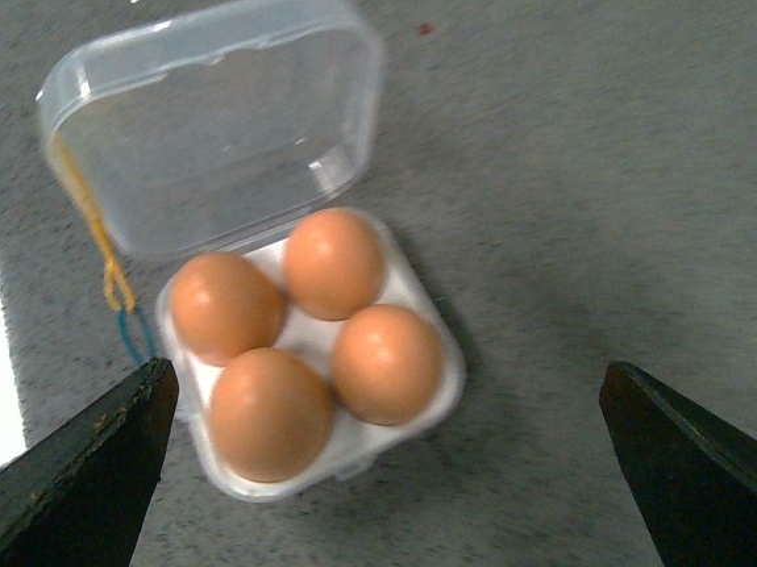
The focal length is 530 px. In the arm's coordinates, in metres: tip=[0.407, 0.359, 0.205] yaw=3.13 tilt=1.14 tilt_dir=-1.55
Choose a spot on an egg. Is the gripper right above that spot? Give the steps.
Egg: pixel (270, 419)
Where the gripper would land: (368, 501)
Gap right in the image ≈ -0.030 m
Gap up in the image ≈ 0.012 m
Image right, in the arm's axes = (cos(yaw), sin(yaw)) = (cos(3.13), sin(3.13)) = (-1.000, 0.012)
Image up, in the arm's axes = (-sin(yaw), cos(yaw)) = (-0.012, -1.000)
Move = gap right × image right + gap up × image up = -0.030 × (-1.000, 0.012) + 0.012 × (-0.012, -1.000) = (0.030, -0.012) m
New position = tip + move = (0.407, 0.359) + (0.030, -0.012) = (0.437, 0.347) m
Distance to move = √(0.030² + (-0.012)²) = 0.032 m
Lined up (within 0.02 m)? 0.032 ≥ 0.02, so no
